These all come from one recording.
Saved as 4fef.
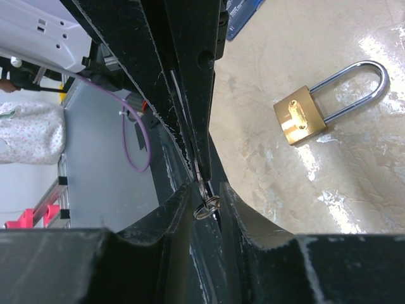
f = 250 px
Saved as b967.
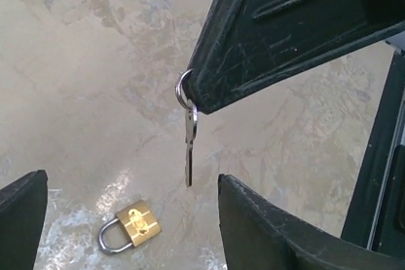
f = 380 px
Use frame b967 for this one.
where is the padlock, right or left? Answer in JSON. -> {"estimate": "left"}
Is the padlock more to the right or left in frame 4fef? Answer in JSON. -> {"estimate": "right"}
